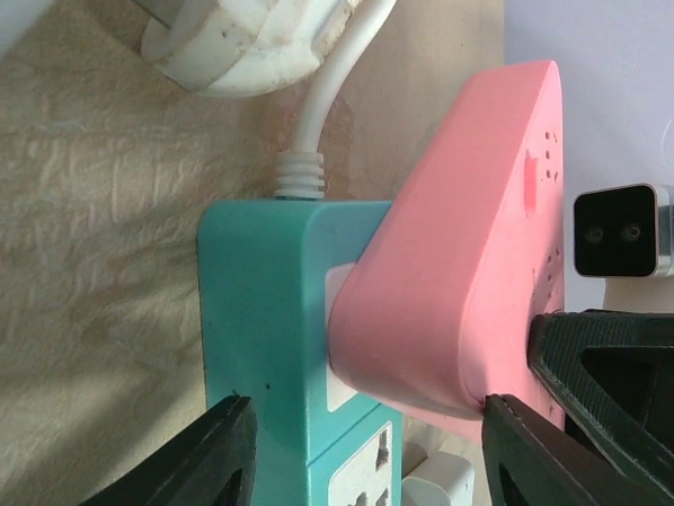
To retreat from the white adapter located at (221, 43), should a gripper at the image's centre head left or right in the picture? Right.
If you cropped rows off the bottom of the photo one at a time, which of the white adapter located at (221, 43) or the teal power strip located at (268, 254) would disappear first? The teal power strip.
